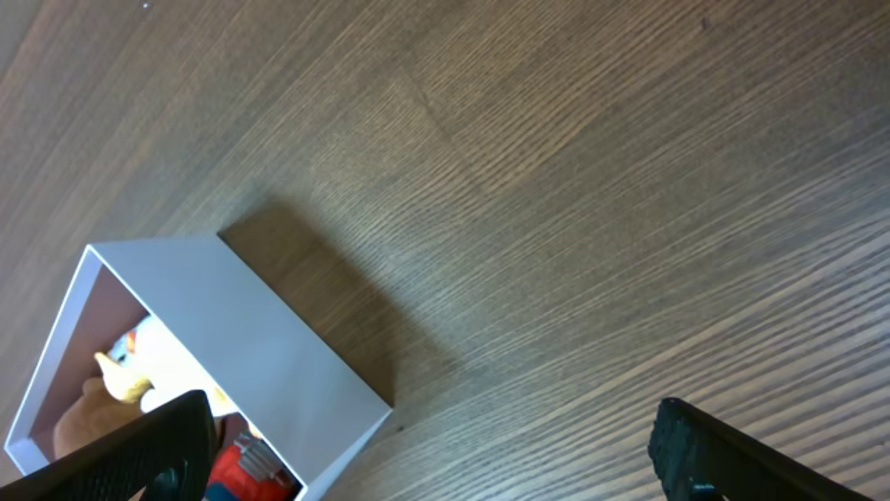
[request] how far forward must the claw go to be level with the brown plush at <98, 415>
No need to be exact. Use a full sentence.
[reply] The fingertips would come level with the brown plush at <98, 415> after a forward move of 16 centimetres.
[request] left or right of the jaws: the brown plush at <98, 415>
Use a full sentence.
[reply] To reach the brown plush at <98, 415>, the hand has to go left.
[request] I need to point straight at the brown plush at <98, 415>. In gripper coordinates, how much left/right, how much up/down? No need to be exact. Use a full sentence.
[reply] To center the brown plush at <98, 415> on the tool axis, the gripper moves 24 centimetres left and 16 centimetres down.
